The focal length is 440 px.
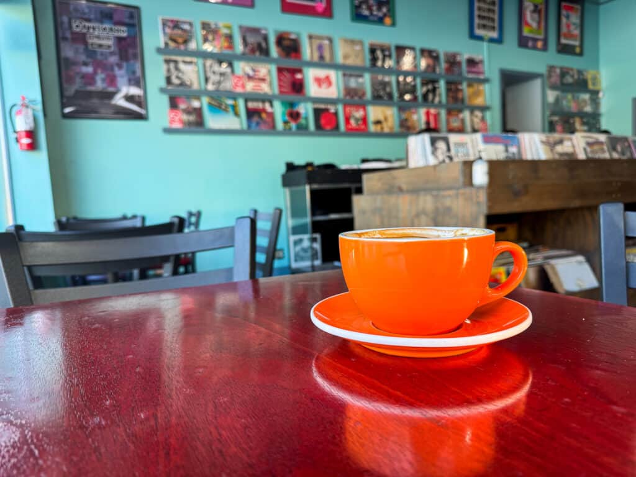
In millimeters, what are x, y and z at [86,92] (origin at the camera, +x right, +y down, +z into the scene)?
(-1937, -1219, 3670)

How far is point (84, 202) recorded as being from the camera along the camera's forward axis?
3.73m

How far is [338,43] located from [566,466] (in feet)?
16.0

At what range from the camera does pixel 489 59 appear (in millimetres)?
5406

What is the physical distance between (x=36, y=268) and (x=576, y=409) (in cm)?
143

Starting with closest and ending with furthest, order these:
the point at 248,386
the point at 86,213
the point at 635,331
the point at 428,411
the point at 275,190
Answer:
the point at 428,411 < the point at 248,386 < the point at 635,331 < the point at 86,213 < the point at 275,190

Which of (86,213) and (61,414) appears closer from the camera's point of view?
(61,414)

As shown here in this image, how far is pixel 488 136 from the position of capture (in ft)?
8.61

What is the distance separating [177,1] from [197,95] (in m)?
0.84

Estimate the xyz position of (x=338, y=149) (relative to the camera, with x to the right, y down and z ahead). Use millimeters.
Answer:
(214, -944, 4641)

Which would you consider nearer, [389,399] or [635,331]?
[389,399]

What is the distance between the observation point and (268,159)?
435 centimetres

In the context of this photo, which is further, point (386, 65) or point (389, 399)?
point (386, 65)

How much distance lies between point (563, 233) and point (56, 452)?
279cm

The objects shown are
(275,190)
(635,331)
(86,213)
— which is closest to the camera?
(635,331)

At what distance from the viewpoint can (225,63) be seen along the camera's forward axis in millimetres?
4125

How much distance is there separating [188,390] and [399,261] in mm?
184

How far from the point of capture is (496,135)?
263 centimetres

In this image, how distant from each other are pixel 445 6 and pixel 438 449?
5829mm

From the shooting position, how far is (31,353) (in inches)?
16.7

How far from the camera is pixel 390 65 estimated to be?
15.8 feet

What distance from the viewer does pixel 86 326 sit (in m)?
0.53

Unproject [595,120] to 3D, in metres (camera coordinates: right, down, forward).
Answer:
(3.96, -1.68, 6.27)
